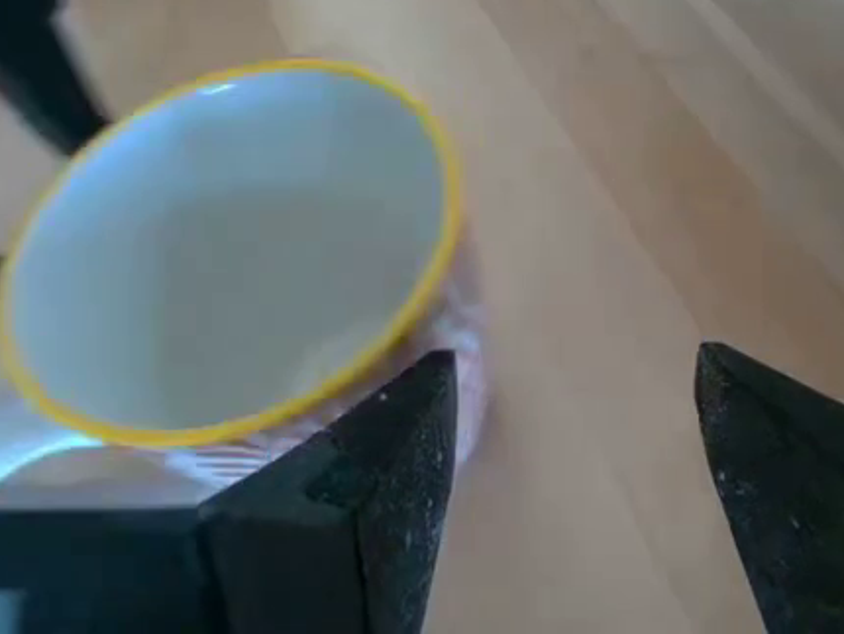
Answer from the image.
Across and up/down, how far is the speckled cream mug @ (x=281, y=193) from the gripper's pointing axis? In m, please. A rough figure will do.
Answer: The in-plane displacement from the gripper axis to the speckled cream mug @ (x=281, y=193) amounts to 0.06 metres to the left and 0.02 metres up.
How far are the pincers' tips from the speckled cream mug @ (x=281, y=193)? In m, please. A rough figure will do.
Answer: The straight-line distance between the gripper tips and the speckled cream mug @ (x=281, y=193) is 0.09 metres.
